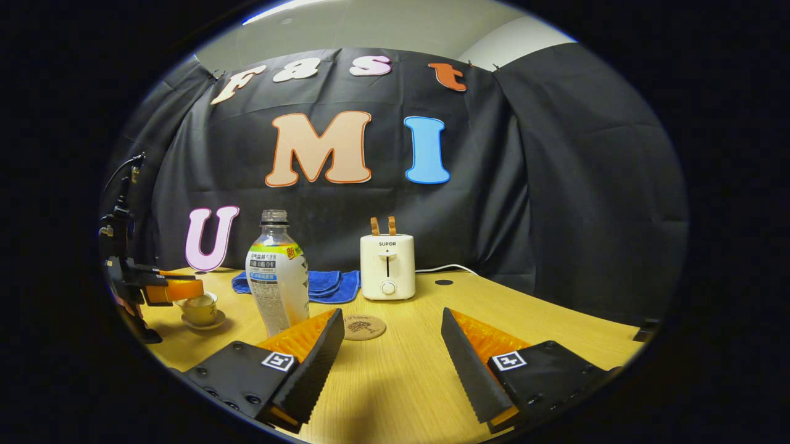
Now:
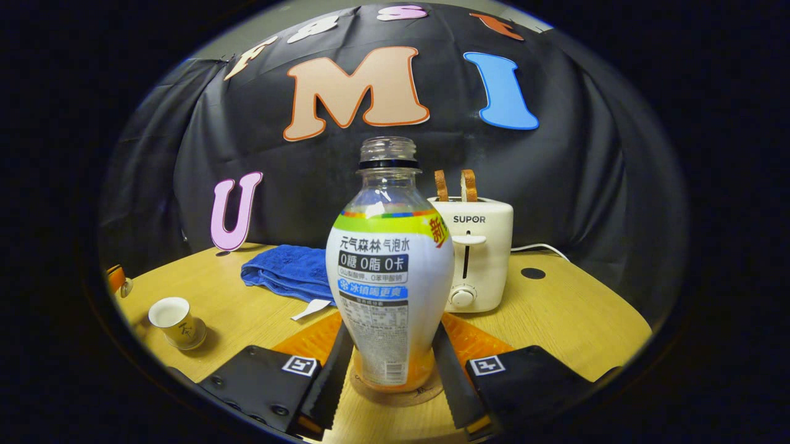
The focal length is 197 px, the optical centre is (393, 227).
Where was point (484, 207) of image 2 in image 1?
[396, 238]
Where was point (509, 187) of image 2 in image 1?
[423, 226]
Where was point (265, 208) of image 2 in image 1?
[238, 239]
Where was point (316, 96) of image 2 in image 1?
[293, 151]
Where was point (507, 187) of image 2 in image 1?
[422, 226]
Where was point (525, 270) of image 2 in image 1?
[438, 280]
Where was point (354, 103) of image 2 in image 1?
[320, 162]
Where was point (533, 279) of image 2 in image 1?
[442, 285]
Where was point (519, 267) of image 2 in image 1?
[434, 279]
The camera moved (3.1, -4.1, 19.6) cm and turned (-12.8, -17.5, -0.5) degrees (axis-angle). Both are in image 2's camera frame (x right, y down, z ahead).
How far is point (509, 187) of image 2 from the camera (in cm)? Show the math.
Same point in image 1: (423, 226)
Lens distortion: too large to triangulate
Estimated depth ~ 41.2 cm
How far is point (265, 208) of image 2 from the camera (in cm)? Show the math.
Same point in image 1: (238, 239)
Lens distortion: too large to triangulate
Estimated depth ~ 55.4 cm
